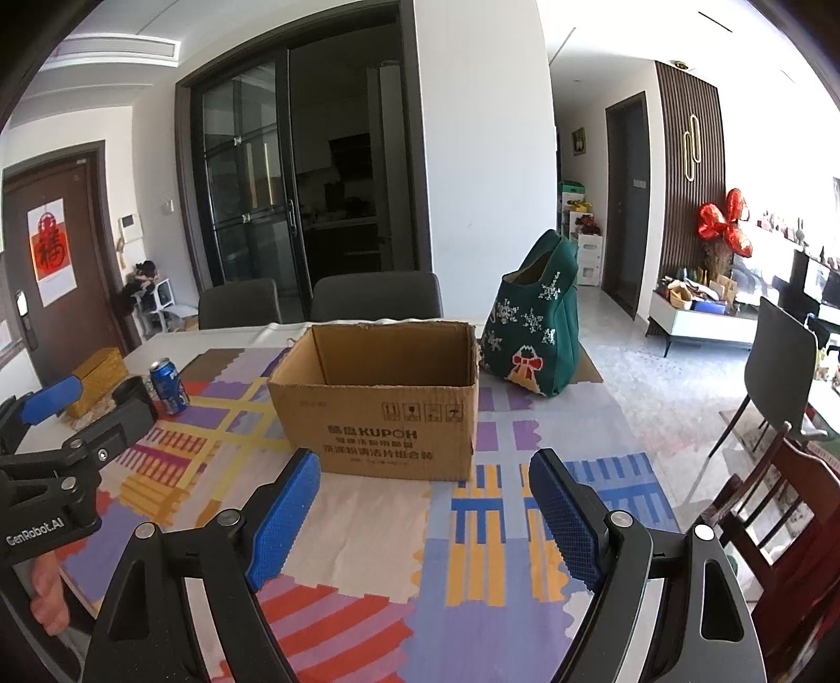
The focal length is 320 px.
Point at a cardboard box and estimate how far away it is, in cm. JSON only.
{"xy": [380, 399], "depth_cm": 31.9}
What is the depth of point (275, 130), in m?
1.295
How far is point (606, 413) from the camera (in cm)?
46.1
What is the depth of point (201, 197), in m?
1.497
